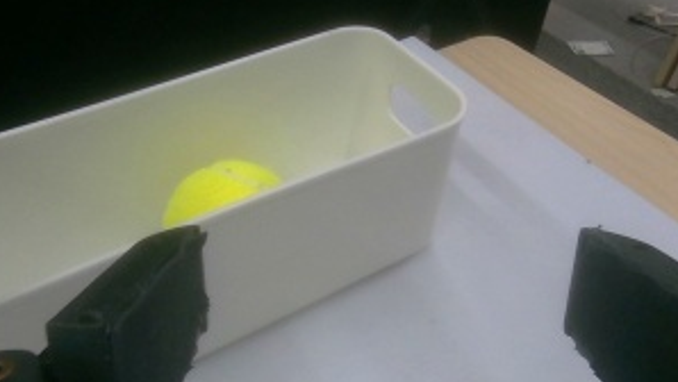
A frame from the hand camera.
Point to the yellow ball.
(221, 189)
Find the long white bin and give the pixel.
(360, 208)
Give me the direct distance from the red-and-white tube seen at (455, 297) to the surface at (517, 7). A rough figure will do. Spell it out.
not in the image
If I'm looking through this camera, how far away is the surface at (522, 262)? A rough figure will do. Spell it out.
twenty-eight centimetres
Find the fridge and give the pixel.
no fridge visible
